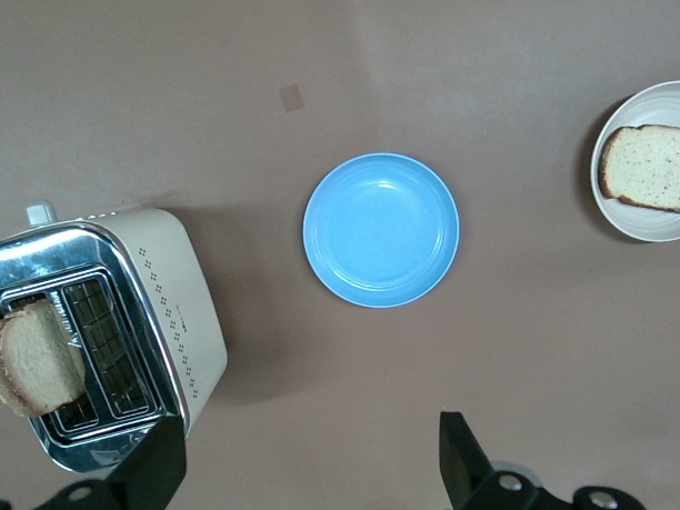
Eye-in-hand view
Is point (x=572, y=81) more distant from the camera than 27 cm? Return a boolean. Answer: True
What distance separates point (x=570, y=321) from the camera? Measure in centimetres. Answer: 59.8 cm
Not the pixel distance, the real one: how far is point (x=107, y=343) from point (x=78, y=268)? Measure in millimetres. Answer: 83 mm
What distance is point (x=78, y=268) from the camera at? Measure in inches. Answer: 15.3 in
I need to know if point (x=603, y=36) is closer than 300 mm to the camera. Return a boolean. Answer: False
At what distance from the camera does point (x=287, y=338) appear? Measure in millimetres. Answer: 596 mm
